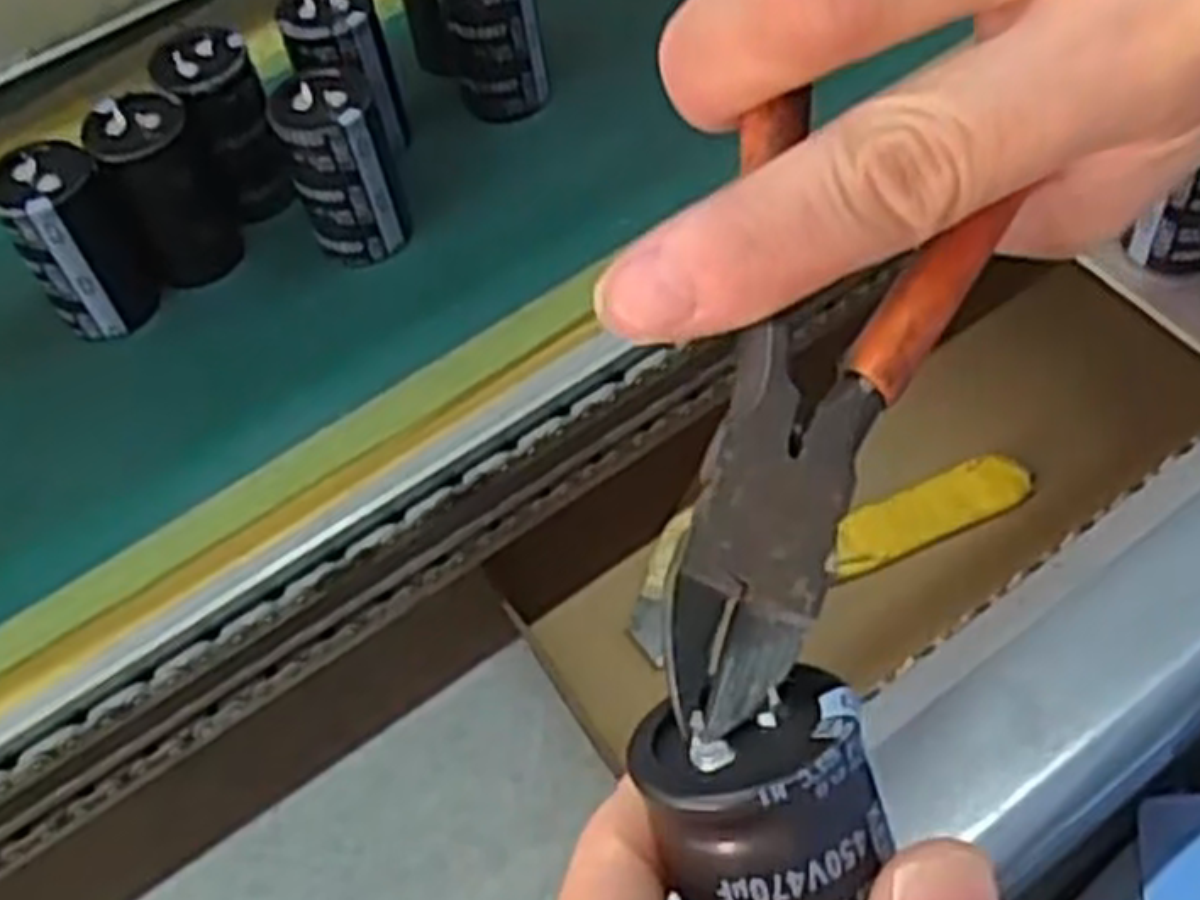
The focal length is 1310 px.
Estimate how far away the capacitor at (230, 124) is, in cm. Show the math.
Opposite edges: (179, 32), (288, 206)
Actual span ≈ 6.2 cm
Span in the image = √((288 - 179)² + (206 - 32)²) = 205 px
Depth = focal length × actual span / span in the image = 1310 × 6.2 / 205 = 39.6 cm
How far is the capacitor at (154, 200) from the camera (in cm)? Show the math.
Opposite edges: (109, 97), (217, 281)
Actual span ≈ 6.3 cm
Span in the image = √((217 - 109)² + (281 - 97)²) = 213 px
Depth = focal length × actual span / span in the image = 1310 × 6.3 / 213 = 38.7 cm
